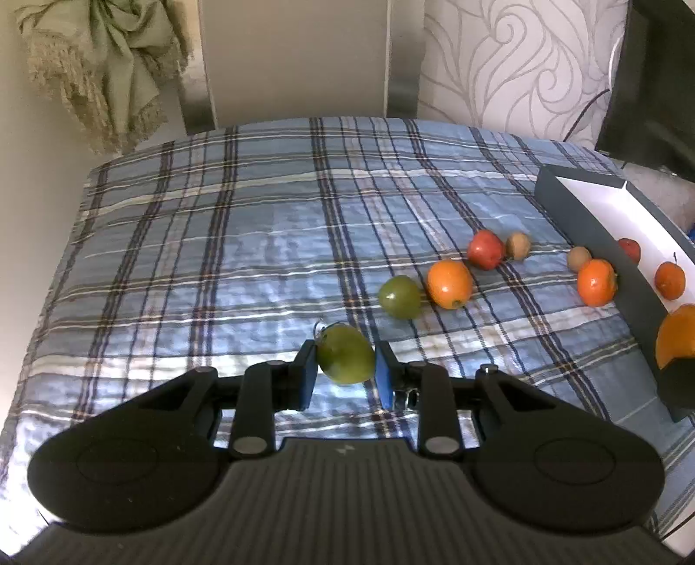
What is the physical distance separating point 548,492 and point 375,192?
0.998ft

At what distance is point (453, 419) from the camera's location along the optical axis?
0.069 m

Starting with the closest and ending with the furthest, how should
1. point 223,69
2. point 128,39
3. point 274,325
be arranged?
1. point 274,325
2. point 128,39
3. point 223,69

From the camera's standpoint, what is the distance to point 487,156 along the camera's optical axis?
0.400 meters

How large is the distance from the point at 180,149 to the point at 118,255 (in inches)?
6.68

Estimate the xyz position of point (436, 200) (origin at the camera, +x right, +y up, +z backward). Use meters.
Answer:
(0.090, 0.073, -0.312)

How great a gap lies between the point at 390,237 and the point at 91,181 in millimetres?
403

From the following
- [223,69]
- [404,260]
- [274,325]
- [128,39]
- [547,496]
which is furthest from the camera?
[223,69]

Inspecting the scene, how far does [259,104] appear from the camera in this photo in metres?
0.461

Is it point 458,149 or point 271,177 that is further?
point 458,149

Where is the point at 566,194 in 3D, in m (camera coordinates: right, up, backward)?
(0.224, 0.080, -0.270)

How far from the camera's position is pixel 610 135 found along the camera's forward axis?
0.501 meters

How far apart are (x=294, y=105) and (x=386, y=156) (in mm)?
210

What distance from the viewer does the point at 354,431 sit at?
0.153 metres

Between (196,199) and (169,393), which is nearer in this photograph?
(169,393)

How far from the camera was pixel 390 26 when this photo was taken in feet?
1.270

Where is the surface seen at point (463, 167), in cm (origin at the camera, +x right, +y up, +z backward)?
(14.5, 13.2, -37.3)

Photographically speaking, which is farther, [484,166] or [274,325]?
[484,166]

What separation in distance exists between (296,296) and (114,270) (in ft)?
0.575

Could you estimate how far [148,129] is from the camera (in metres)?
0.376

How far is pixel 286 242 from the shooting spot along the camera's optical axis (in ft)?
0.862

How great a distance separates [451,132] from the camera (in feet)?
1.351

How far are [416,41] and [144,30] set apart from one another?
0.402 metres
